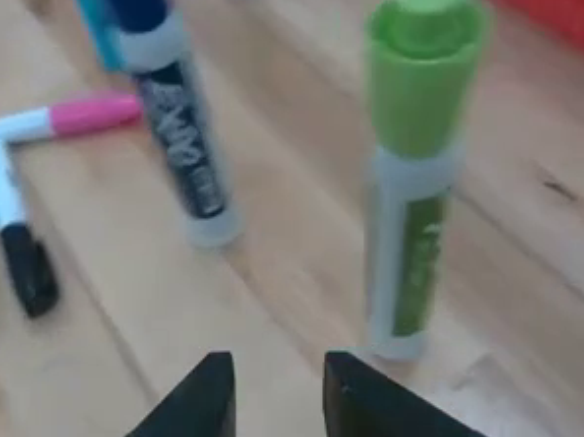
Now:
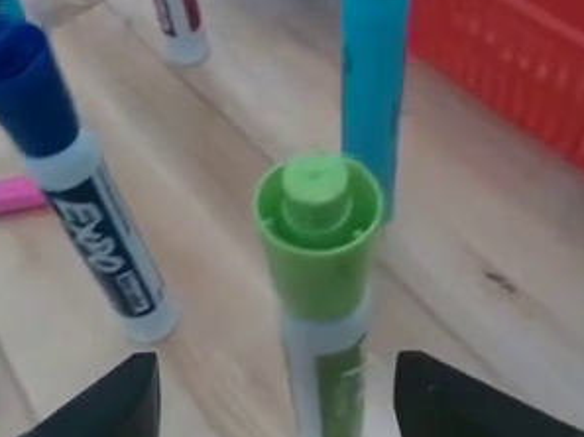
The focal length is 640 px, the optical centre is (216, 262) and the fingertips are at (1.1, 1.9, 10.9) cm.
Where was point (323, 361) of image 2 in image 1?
[411, 209]
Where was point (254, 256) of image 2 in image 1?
[317, 168]
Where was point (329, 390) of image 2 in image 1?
[410, 251]
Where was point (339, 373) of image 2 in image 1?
[422, 227]
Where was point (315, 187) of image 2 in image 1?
[426, 0]
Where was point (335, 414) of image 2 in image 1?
[412, 283]
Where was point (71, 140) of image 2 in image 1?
[167, 18]
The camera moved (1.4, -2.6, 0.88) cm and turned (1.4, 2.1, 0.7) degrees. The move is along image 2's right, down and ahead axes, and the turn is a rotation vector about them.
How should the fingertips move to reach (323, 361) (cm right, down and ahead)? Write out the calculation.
Match in image 1: (411, 209)
Lens distortion: small
Corrected for the turn = (411, 209) rotated by (-1.4, -2.1, -0.7) degrees = (385, 223)
Shift in y = 223 - 361 = -138 px
Pixels from centre = 223 - 262 = -39 px
Depth = (focal length * move down - pixels from centre * move ahead) / shift = (640 * (-2.6) - (-39) * 0.88) / (-138) = (-1664 - (-34.32)) / (-138) = -1629.68 / (-138) = 11.8 cm
Right of the camera = (x - centre x) * depth / focal length = (323 - 216) * 11.8 / 640 = 2.0 cm
Down from the camera = (y - centre y) * depth / focal length = (361 - 262) * 11.8 / 640 = 1.8 cm
From the fingertips = (right, down, depth) - fingertips = (2.0, 1.8, 11.8) - (1.1, 1.9, 10.9) = (0.9, -0.1, 0.9) cm
Between the fingers? maybe
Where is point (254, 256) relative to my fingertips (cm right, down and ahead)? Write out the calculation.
Match in image 1: (317, 168)
Lens distortion: small
Corrected for the turn = (317, 168) rotated by (-1.4, -2.1, -0.7) degrees = (292, 183)
Shift in y = 183 - 256 = -73 px
Pixels from centre = 183 - 262 = -79 px
Depth = (focal length * move down - pixels from centre * move ahead) / shift = (640 * (-2.6) - (-79) * 0.88) / (-73) = (-1664 - (-69.52)) / (-73) = -1594.48 / (-73) = 21.8 cm
Right of the camera = (x - centre x) * depth / focal length = (254 - 216) * 21.8 / 640 = 1.3 cm
Down from the camera = (y - centre y) * depth / focal length = (256 - 262) * 21.8 / 640 = -0.2 cm
From the fingertips = (right, down, depth) - fingertips = (1.3, -0.2, 21.8) - (1.1, 1.9, 10.9) = (0.2, -2.1, 10.9) cm
Between the fingers? no
